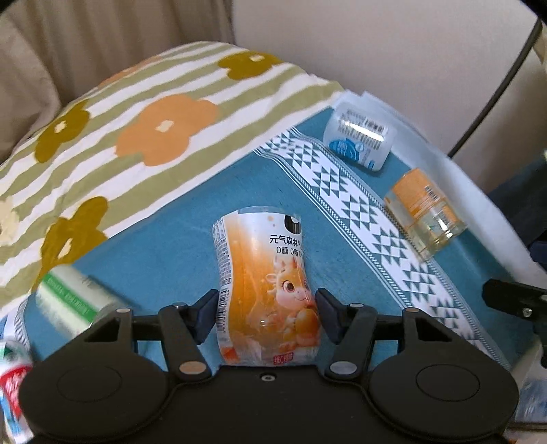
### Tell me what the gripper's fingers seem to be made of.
They look like black plastic.

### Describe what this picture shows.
A black gripper is around an orange and white printed cup standing upside down on a blue surface, with more cups lying around it and a striped, flowered fabric behind.

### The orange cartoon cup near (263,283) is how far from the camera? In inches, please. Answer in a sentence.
I'd estimate 4.8 inches.

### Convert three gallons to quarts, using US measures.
12 quarts

